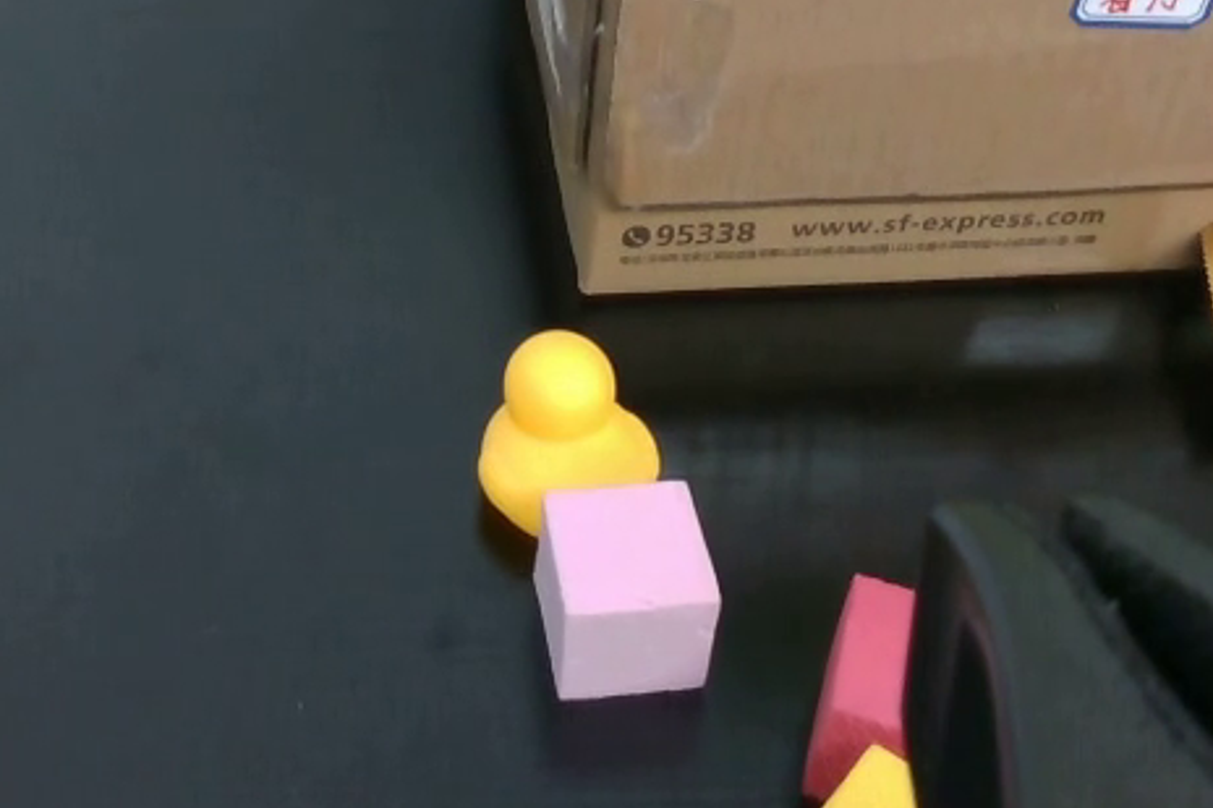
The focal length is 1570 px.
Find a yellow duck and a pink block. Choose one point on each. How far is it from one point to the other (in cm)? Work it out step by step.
Yellow duck: at (563, 432), depth ≈ 40.2 cm
Pink block: at (626, 576), depth ≈ 36.1 cm
Gap across the image ≈ 2.9 cm
Depth gap = 40.2 - 36.1 = 4.1 cm
Straight-line distance = √(gap across the image² + depth gap²) = √(2.9² + 4.1²) = 5.0 cm
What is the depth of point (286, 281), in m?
0.482
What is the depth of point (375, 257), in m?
0.491
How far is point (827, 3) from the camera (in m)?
0.408
